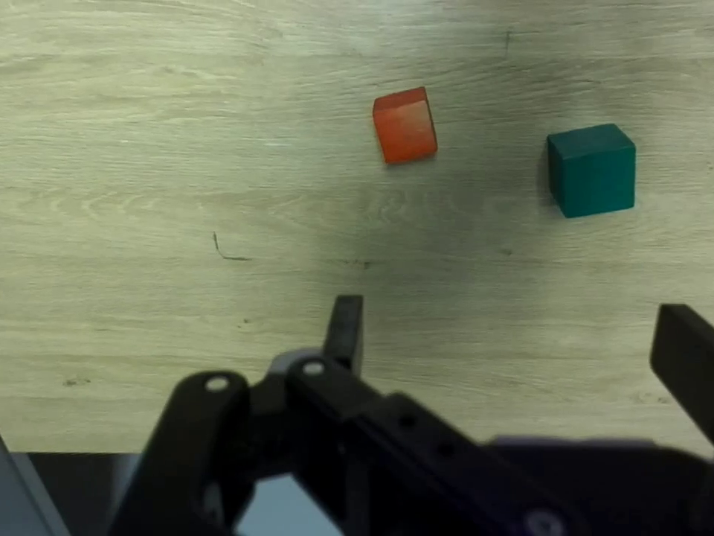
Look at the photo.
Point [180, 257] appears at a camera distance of 49.1 cm.
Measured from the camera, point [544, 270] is 47.2 cm away.
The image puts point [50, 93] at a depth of 42.5 cm.
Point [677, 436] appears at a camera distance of 57.1 cm.
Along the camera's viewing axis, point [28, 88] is 42.4 cm out.
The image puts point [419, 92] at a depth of 39.2 cm.
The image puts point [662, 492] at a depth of 8.3 cm.
